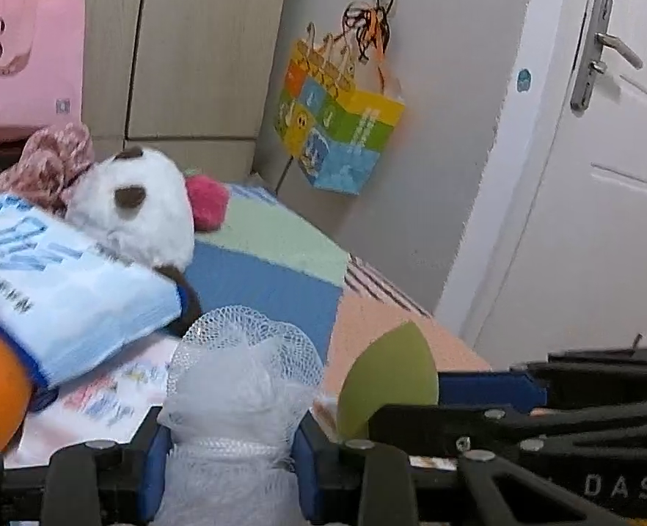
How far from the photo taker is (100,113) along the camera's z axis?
1.033 m

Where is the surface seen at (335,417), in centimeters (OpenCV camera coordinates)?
(0.7, 7.0, 24.4)

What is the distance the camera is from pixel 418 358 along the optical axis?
0.701 feet

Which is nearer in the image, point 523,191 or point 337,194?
point 523,191

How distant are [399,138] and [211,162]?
51.2cm

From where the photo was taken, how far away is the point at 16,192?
0.308 meters

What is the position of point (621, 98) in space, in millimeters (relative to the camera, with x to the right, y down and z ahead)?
(580, -311, 900)

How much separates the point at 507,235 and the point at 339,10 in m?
0.568

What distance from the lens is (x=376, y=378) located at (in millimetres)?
212

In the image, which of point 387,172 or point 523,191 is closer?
point 523,191

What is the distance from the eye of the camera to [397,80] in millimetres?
939

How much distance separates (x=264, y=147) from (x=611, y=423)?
1244 mm

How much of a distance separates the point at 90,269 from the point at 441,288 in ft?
2.455

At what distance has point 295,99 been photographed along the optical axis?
1.023m

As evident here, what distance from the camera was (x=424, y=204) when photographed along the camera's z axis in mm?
917

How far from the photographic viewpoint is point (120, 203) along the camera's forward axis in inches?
10.46

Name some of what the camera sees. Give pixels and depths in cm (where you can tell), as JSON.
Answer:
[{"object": "white plush toy", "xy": [145, 214], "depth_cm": 27.3}, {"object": "white mesh bath pouf", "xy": [243, 386]}, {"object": "white door", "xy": [621, 133], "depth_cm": 94.7}, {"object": "blue tissue pack", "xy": [50, 280], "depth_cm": 19.4}, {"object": "colourful bag", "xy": [339, 122], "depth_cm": 90.5}]

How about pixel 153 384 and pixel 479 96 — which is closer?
pixel 153 384
